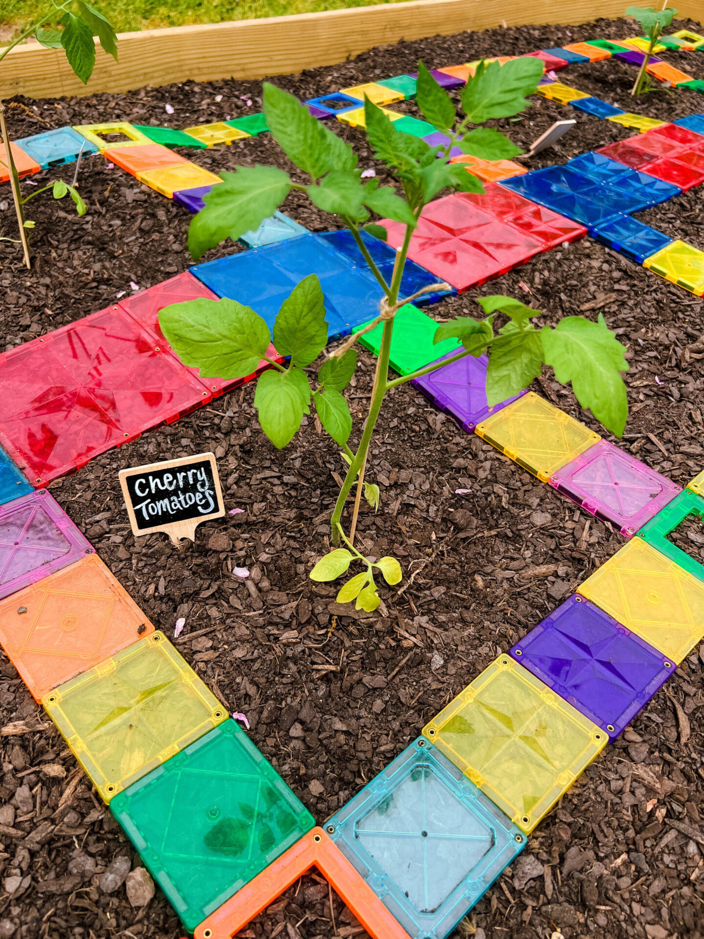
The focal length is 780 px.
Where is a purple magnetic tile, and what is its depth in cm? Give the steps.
Position in the image: (593, 663)
Opposite edges: (533, 629), (651, 697)
Size in pixels = sqrt((651 - 533)^2 + (697 - 629)^2) = 136 px
Actual size ≈ 7.4 cm
Distance from the camera = focal length * actual size / size in pixels = 780 * 7.4 / 136 = 42.4 cm
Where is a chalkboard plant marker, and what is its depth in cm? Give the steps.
Position in the image: (173, 496)
Opposite edges: (125, 504), (220, 486)
Size in pixels = sqrt((220 - 125)^2 + (504 - 486)^2) = 97 px
Actual size ≈ 5.4 cm
Distance from the camera = focal length * actual size / size in pixels = 780 * 5.4 / 97 = 43.4 cm
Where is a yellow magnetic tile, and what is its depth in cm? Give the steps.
Position in the image: (516, 740)
Opposite edges: (456, 697), (573, 781)
Size in pixels = sqrt((573 - 456)^2 + (781 - 697)^2) = 144 px
Actual size ≈ 7.2 cm
Distance from the camera = focal length * actual size / size in pixels = 780 * 7.2 / 144 = 39.0 cm
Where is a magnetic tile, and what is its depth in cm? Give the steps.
Position in the image: (209, 820)
Opposite edges: (155, 880), (268, 762)
Size in pixels = sqrt((268 - 155)^2 + (880 - 762)^2) = 163 px
Actual size ≈ 7.5 cm
Distance from the camera = focal length * actual size / size in pixels = 780 * 7.5 / 163 = 35.9 cm
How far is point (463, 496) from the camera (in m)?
0.492
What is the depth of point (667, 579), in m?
0.459
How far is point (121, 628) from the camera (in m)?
0.415
